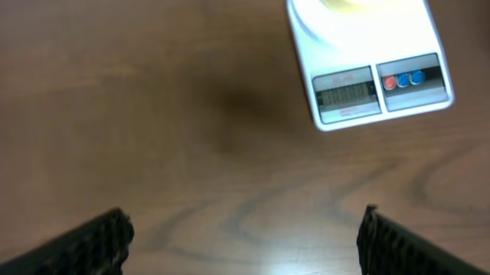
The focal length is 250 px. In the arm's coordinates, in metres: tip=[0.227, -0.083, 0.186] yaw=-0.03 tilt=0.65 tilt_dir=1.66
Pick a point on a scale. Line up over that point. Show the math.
Scale: pixel (373, 63)
Spot straight below the gripper: (260, 199)
Error right in the image ≈ 0.127 m
Error up in the image ≈ 0.150 m
Image right, in the arm's axes = (cos(yaw), sin(yaw)) = (cos(-0.03), sin(-0.03)) = (1.000, -0.030)
Image up, in the arm's axes = (-sin(yaw), cos(yaw)) = (0.030, 1.000)
Move = error right × image right + error up × image up = 0.127 × (1.000, -0.030) + 0.150 × (0.030, 1.000) = (0.132, 0.146) m
Target = tip + move = (0.227, -0.083) + (0.132, 0.146) = (0.359, 0.063) m
Length of the move = √(0.132² + 0.146²) = 0.197 m
Lined up already (within 0.02 m)? 0.197 ≥ 0.02, so no
